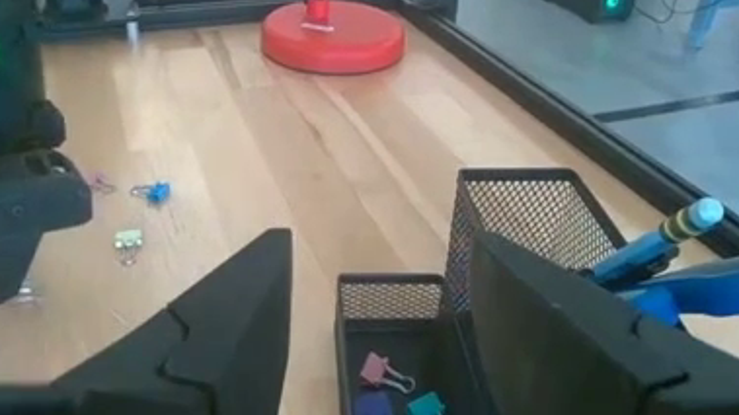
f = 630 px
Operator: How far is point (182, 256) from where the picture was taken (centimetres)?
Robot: 37.4 cm
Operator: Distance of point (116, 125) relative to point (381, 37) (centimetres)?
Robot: 26.5 cm
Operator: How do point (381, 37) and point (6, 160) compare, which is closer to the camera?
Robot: point (6, 160)
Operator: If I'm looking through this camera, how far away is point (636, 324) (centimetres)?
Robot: 7.5 cm
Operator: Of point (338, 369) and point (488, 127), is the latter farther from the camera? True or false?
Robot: true
